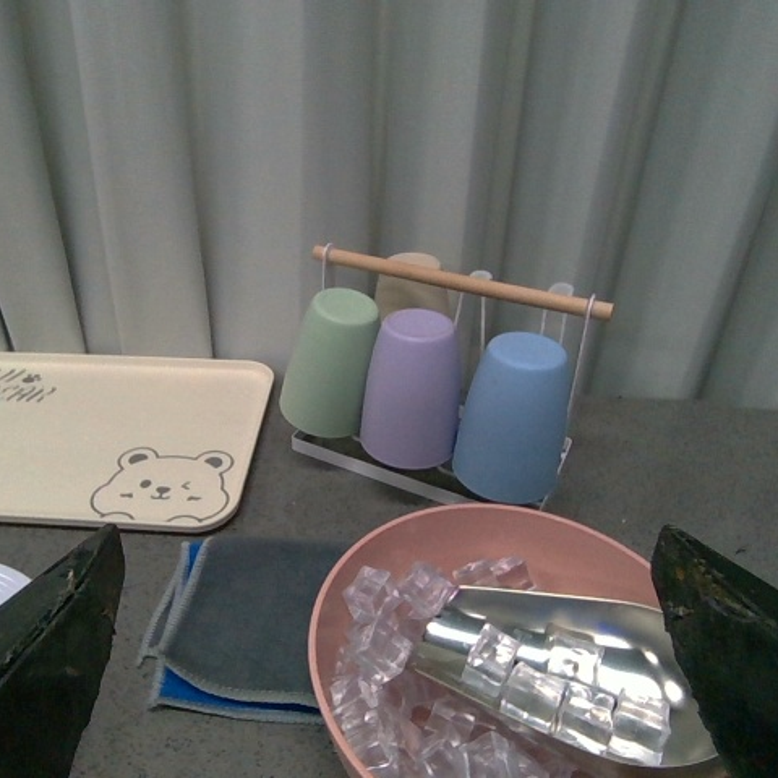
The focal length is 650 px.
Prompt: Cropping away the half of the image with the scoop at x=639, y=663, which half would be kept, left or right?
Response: Left

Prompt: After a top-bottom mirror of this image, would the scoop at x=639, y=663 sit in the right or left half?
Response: Right

